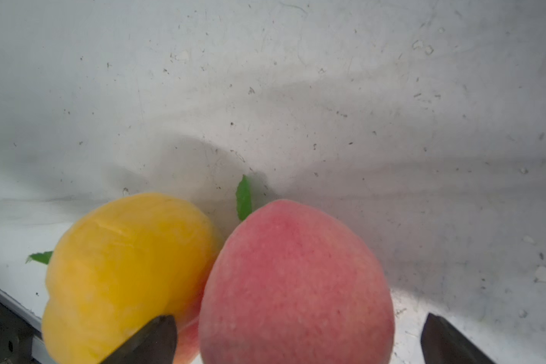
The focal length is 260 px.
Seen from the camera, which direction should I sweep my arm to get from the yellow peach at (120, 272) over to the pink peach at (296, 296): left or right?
right
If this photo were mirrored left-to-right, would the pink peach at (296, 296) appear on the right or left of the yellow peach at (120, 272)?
left
